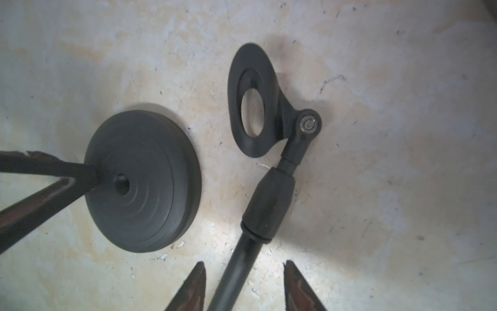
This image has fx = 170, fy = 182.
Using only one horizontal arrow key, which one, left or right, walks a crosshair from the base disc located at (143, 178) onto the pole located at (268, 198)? Right
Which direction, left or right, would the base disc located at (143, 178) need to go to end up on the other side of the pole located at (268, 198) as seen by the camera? Right
